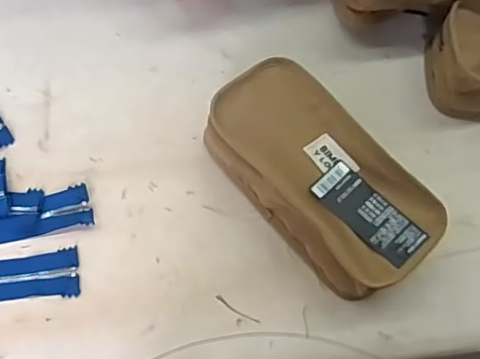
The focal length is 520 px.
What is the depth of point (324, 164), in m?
0.379
